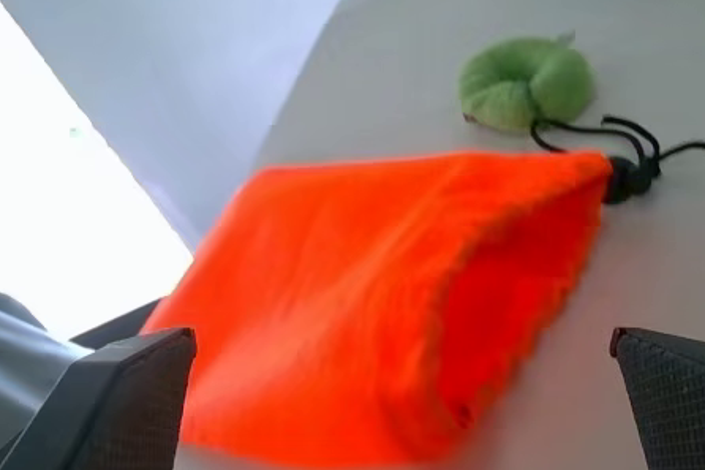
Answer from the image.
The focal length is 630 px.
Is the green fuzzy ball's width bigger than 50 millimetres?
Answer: yes
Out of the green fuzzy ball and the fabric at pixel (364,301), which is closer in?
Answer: the fabric
